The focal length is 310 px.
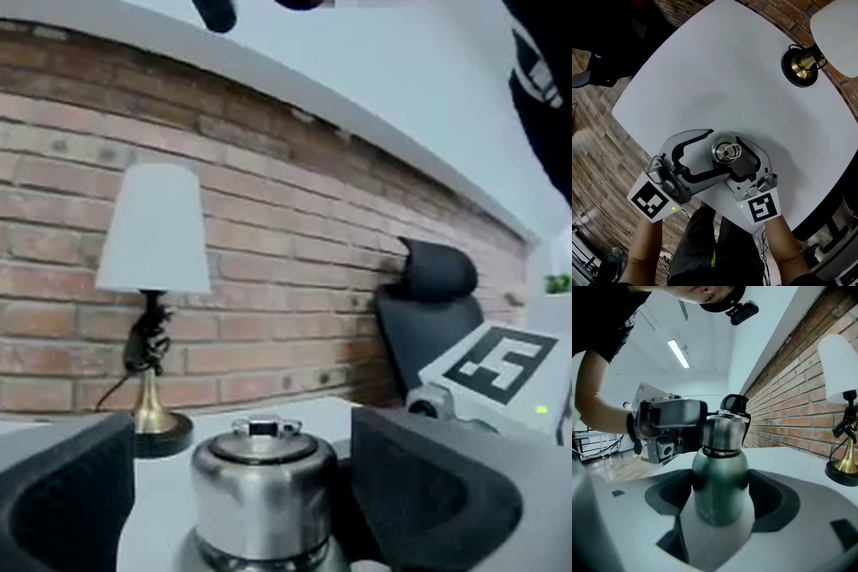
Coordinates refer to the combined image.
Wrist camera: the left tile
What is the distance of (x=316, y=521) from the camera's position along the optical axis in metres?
0.099

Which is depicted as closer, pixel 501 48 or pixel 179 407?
pixel 179 407

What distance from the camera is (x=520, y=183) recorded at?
162.2cm

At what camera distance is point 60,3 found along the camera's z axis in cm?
31.5

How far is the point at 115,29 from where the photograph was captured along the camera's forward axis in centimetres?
40.4

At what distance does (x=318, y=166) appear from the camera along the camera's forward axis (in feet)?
2.541

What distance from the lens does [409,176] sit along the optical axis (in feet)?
3.441

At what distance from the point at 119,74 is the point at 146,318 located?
491 millimetres

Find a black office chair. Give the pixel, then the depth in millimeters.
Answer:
(429, 305), 833 millimeters

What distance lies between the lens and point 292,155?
72.6 centimetres

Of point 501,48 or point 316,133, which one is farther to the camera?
point 501,48

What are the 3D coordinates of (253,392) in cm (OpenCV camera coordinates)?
(-6.2, 22.2, 61.6)

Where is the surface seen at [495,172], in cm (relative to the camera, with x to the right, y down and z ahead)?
(101.7, -52.5, 129.9)

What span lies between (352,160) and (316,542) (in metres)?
0.913

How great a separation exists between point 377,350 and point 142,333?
658mm

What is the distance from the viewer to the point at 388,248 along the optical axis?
92.7cm

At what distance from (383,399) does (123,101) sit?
979 millimetres
